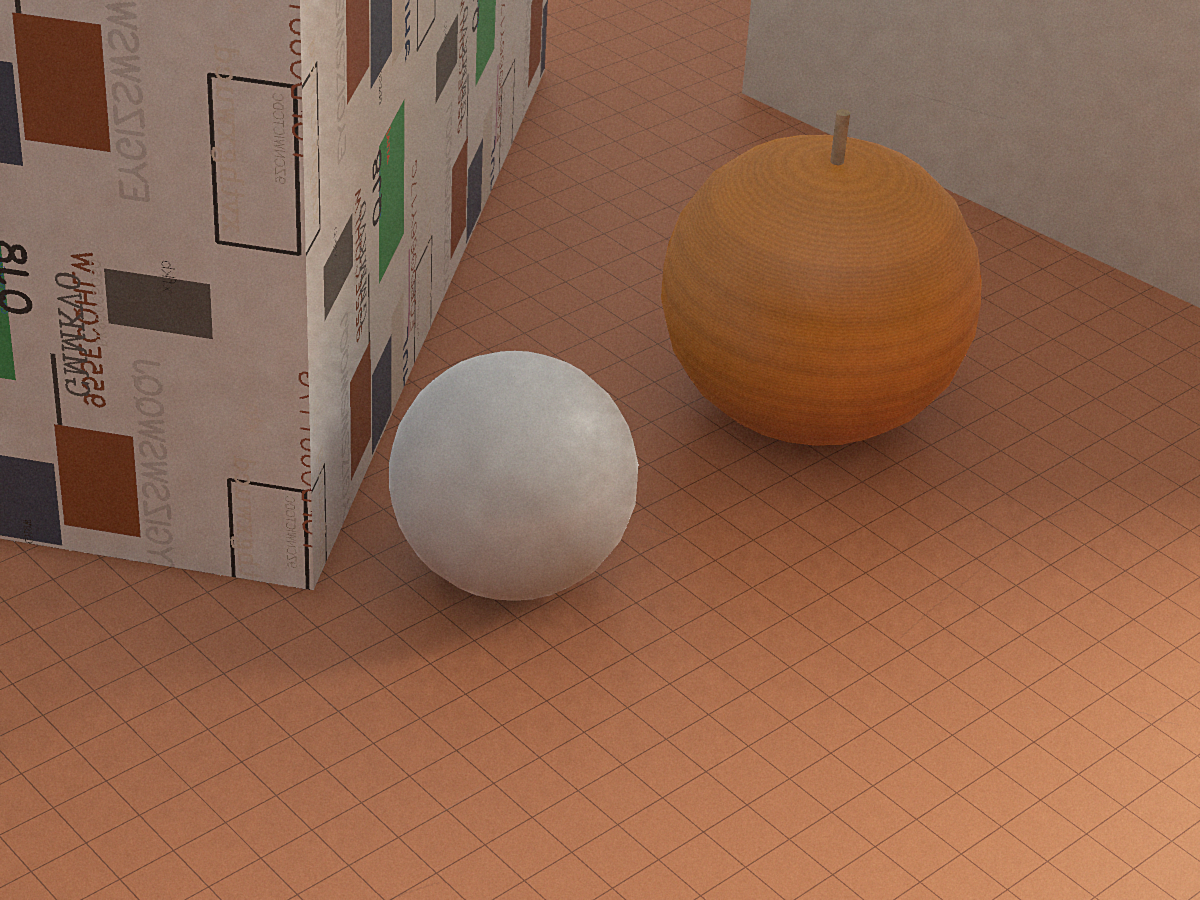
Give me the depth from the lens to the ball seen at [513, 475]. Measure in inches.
15.5 inches.

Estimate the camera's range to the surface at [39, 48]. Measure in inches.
14.4 inches.

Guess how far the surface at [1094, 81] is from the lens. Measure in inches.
19.8 inches.

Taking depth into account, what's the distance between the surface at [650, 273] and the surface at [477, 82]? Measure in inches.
2.1 inches.

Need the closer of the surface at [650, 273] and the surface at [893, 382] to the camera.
The surface at [893, 382].

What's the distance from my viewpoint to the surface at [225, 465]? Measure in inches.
16.0 inches.

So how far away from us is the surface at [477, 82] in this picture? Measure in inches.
19.5 inches.

